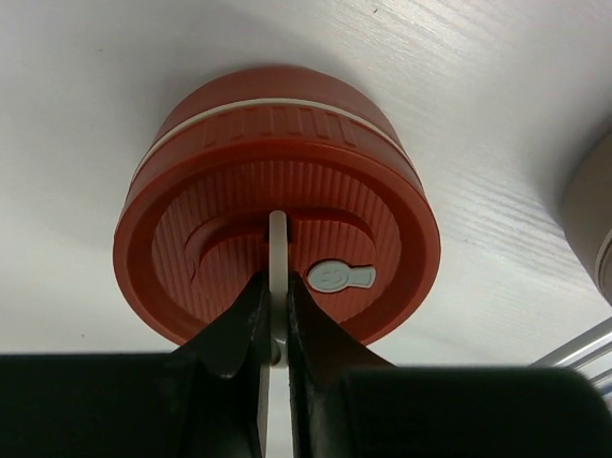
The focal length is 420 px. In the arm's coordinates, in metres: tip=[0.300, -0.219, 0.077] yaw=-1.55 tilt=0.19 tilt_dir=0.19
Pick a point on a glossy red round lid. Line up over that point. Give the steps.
Glossy red round lid: pixel (286, 138)
Going straight down, the gripper lands at: (281, 182)
Offset right in the image: about 0.003 m
Offset up in the image: about 0.054 m
Image right, in the arm's axes = (cos(yaw), sin(yaw)) = (cos(-1.55), sin(-1.55)) = (0.021, -1.000)
Image up, in the arm's axes = (-sin(yaw), cos(yaw)) = (1.000, 0.021)
Move = offset right * image right + offset up * image up = 0.003 * (0.021, -1.000) + 0.054 * (1.000, 0.021) = (0.054, -0.002) m
Goal = tip + move = (0.300, -0.219) + (0.054, -0.002) = (0.354, -0.221) m
Length of the move = sqrt(0.054^2 + (-0.002)^2) = 0.054 m
Lined up before the move (within 0.02 m)? 0.054 >= 0.02, so no
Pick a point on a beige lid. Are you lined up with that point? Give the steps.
Beige lid: pixel (586, 203)
Going straight down, the gripper lands at: (281, 182)
Offset right in the image: about 0.131 m
Offset up in the image: about 0.002 m
Image right, in the arm's axes = (cos(yaw), sin(yaw)) = (cos(-1.55), sin(-1.55)) = (0.021, -1.000)
Image up, in the arm's axes = (-sin(yaw), cos(yaw)) = (1.000, 0.021)
Move = offset right * image right + offset up * image up = 0.131 * (0.021, -1.000) + 0.002 * (1.000, 0.021) = (0.005, -0.131) m
Goal = tip + move = (0.300, -0.219) + (0.005, -0.131) = (0.305, -0.350) m
Length of the move = sqrt(0.005^2 + (-0.131)^2) = 0.131 m
Lined up (within 0.02 m)? 0.131 >= 0.02, so no
